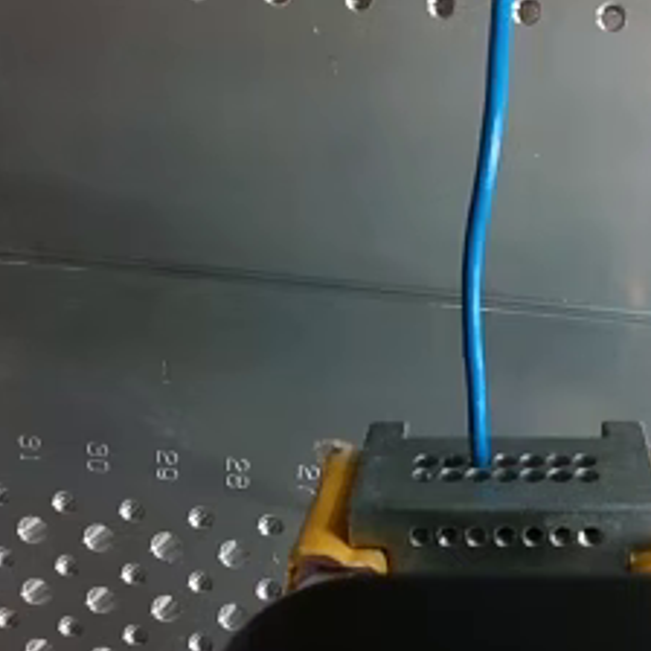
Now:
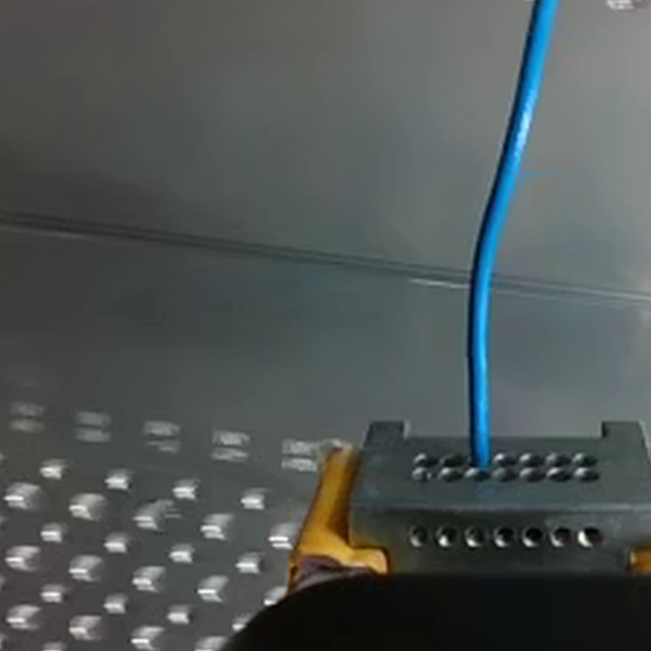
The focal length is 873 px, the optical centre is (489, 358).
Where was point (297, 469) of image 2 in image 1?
hidden
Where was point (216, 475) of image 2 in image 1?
hidden
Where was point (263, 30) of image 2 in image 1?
[417, 70]
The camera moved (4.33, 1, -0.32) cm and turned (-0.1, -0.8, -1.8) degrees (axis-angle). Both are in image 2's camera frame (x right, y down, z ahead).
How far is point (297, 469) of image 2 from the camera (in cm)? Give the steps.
Match in image 1: hidden, so can't triangulate
Depth by eye ≈ 24.4 cm
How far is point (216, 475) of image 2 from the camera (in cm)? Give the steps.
Match in image 1: hidden, so can't triangulate
Depth by eye ≈ 24.7 cm
